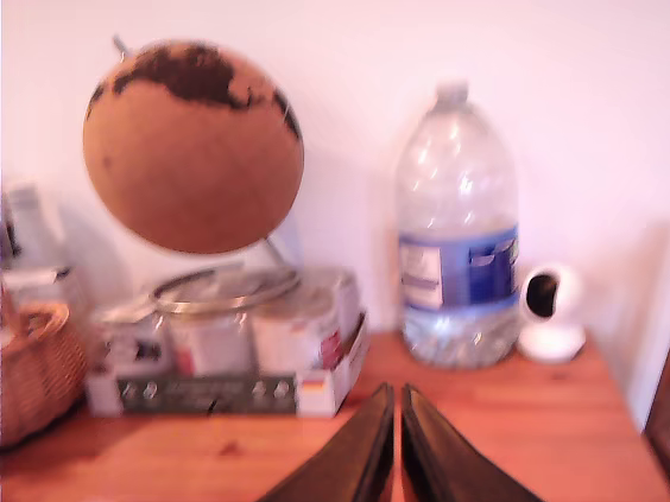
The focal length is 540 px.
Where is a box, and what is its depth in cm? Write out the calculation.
Pixel: (310, 392)
Edges: (109, 416), (362, 361)
Apparent size = √((362 - 109)² + (416 - 361)²) = 259 px
Physical size ≈ 31.0 cm
Depth = focal length × physical size / apparent size = 540 × 31.0 / 259 = 64.6 cm
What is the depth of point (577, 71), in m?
0.646
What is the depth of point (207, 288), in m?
0.694
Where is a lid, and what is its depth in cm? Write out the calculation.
Pixel: (207, 291)
Edges: (154, 299), (299, 279)
Apparent size = √((299 - 154)² + (299 - 279)²) = 146 px
Physical size ≈ 17.9 cm
Depth = focal length × physical size / apparent size = 540 × 17.9 / 146 = 66.2 cm
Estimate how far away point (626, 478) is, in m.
0.466
